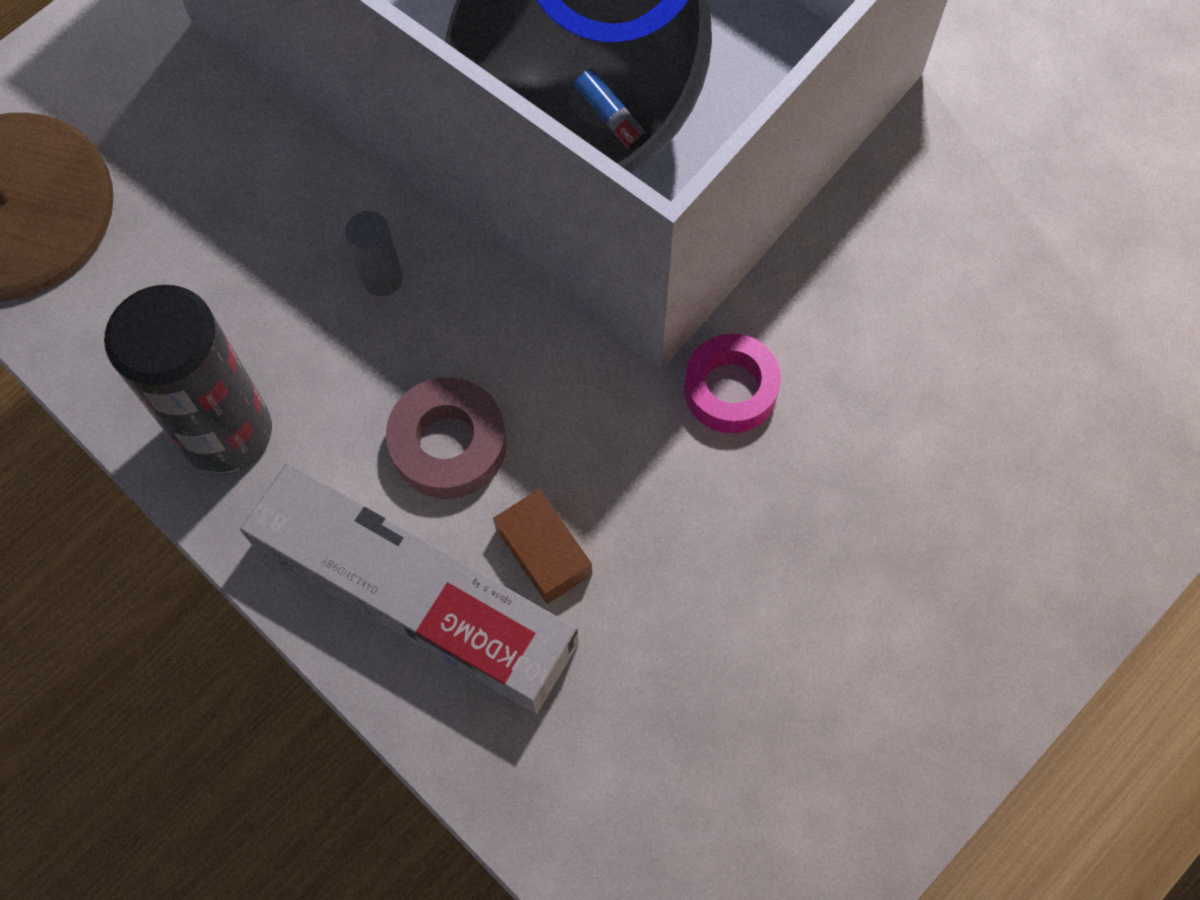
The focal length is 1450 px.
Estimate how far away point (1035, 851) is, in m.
0.54
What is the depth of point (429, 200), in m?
0.87
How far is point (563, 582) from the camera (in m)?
0.76
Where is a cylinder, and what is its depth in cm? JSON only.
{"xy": [374, 253], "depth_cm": 79.8}
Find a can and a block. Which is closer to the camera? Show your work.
Can: at (188, 377), depth ≈ 69.0 cm
Block: at (543, 546), depth ≈ 76.8 cm
Compare the depths: 69.0 < 76.8
Closer: can
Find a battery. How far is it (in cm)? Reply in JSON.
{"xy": [610, 108], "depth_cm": 82.8}
